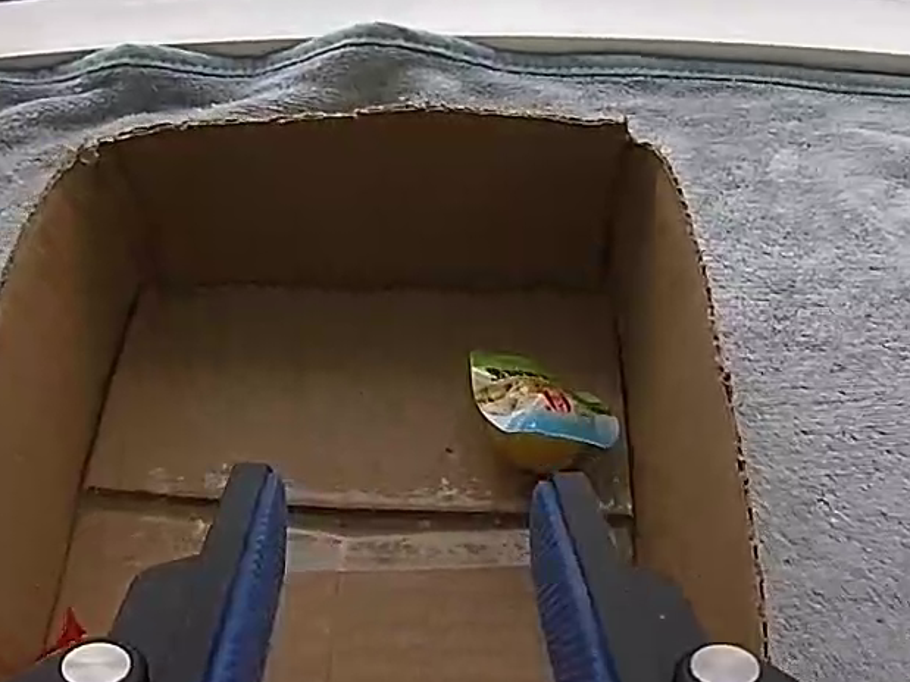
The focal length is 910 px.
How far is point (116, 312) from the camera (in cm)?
27.3
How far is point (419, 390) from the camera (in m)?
0.261
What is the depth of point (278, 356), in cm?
27.2
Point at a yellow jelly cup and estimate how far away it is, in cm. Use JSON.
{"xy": [543, 419], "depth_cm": 22.8}
